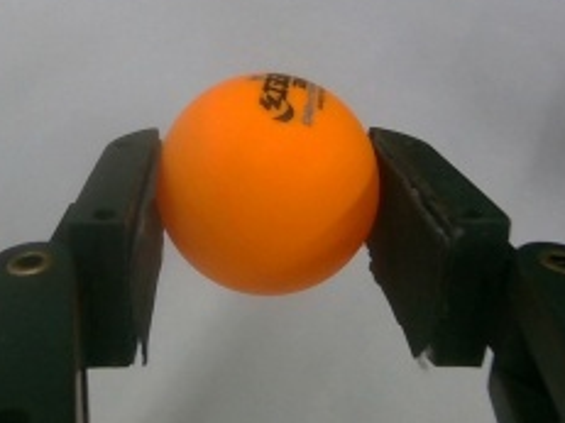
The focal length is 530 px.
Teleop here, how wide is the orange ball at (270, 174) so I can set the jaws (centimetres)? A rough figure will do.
3

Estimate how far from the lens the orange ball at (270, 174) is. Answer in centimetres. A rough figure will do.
7

